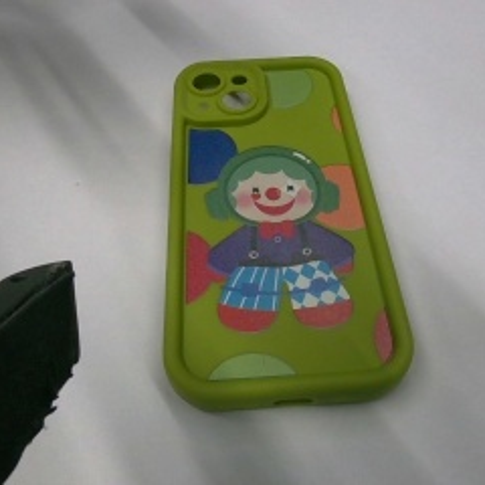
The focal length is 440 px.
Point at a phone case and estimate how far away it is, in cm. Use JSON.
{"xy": [285, 332], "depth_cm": 13.5}
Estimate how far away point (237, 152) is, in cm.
17.4
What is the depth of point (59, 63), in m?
0.223
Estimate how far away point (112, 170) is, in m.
0.184
